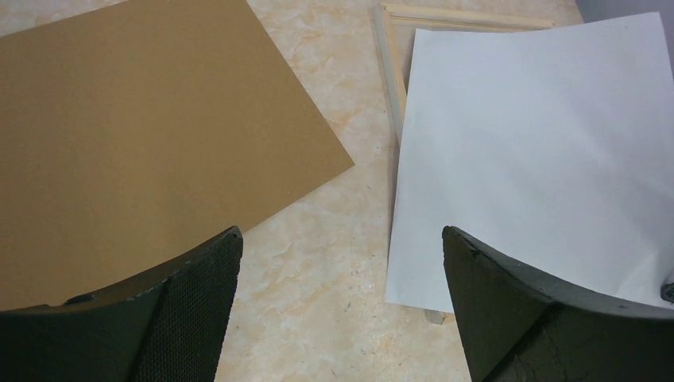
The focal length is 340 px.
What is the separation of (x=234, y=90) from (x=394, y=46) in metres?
0.231

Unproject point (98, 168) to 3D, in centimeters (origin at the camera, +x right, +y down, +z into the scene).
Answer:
(-25.2, -2.3, 35.1)

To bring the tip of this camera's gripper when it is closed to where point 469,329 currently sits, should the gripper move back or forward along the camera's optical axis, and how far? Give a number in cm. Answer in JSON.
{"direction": "back", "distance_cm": 3.2}

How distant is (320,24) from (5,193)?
40.0 cm

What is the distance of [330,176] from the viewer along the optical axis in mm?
421

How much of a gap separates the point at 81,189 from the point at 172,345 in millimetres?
339

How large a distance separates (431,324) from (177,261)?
375mm

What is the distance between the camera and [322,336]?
375 millimetres

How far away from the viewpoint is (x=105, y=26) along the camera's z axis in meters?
0.387

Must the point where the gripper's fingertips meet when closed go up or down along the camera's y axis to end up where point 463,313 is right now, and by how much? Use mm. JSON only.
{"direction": "down", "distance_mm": 25}

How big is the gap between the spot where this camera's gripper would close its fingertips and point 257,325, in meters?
0.259

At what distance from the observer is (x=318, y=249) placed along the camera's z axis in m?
0.396

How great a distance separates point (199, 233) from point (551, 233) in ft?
1.402

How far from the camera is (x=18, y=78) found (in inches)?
13.78

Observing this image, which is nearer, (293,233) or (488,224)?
(293,233)

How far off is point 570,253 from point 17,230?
0.600m

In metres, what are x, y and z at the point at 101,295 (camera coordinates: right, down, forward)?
(-0.054, 0.023, 0.076)

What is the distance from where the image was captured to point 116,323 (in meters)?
0.066

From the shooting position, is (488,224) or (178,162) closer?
(178,162)

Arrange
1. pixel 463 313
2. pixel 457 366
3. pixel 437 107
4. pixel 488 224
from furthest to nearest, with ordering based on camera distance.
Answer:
pixel 437 107, pixel 488 224, pixel 457 366, pixel 463 313

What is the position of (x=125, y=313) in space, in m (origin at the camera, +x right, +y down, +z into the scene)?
(-0.044, 0.025, 0.069)

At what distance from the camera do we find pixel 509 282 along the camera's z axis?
88 mm

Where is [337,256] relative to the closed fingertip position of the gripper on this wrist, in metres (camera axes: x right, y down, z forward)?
(-0.006, 0.057, 0.252)

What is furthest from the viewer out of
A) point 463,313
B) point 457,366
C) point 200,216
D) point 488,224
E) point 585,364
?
point 488,224

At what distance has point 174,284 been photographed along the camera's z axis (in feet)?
0.292

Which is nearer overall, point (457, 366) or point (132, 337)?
point (132, 337)

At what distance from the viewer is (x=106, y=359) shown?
0.063 meters
